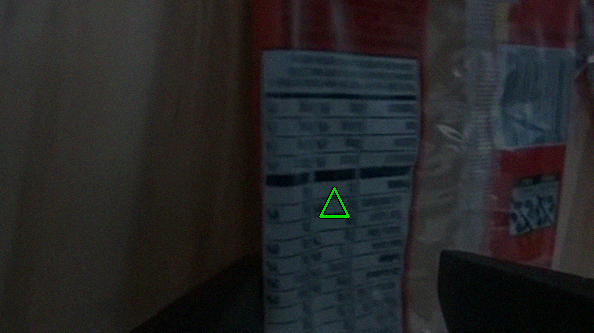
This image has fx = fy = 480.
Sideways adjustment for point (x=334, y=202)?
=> 0.3 centimeters to the left
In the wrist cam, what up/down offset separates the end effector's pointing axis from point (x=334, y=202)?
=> 1.7 centimeters up
